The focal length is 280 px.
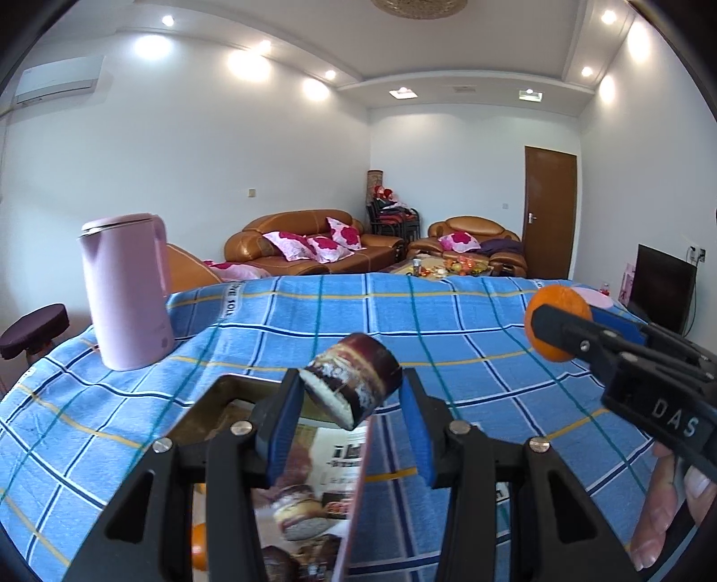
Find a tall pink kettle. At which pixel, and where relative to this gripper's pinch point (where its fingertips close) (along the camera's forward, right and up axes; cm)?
(126,291), offset (14.6, -30.2, 5.5)

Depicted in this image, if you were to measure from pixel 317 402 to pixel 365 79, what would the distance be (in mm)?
4410

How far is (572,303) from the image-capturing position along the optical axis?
0.377 feet

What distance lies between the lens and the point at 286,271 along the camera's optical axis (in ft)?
6.614

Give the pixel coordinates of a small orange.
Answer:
(200,546)

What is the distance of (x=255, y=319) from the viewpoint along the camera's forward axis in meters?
0.402

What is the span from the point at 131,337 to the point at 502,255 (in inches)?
136.71

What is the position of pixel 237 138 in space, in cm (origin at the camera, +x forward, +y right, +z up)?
(218.5, -113.0, 167.4)

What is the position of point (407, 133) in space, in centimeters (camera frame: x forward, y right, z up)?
(384.9, 94.7, 288.8)

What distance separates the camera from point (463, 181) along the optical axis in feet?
12.048

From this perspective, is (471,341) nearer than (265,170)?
Yes

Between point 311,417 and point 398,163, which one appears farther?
point 398,163

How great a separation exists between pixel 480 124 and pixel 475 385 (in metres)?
4.574

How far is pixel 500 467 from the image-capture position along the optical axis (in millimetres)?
62

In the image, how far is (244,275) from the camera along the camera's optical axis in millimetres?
1415

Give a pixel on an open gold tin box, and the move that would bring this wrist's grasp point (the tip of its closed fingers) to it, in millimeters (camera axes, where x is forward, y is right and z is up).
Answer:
[233, 386], offset (117, -116, -45)

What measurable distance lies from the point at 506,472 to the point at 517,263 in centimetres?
339.1

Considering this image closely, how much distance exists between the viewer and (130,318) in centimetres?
28.8

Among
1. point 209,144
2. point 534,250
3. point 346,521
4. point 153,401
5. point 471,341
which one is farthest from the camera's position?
point 534,250

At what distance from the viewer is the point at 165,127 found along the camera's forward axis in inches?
60.16
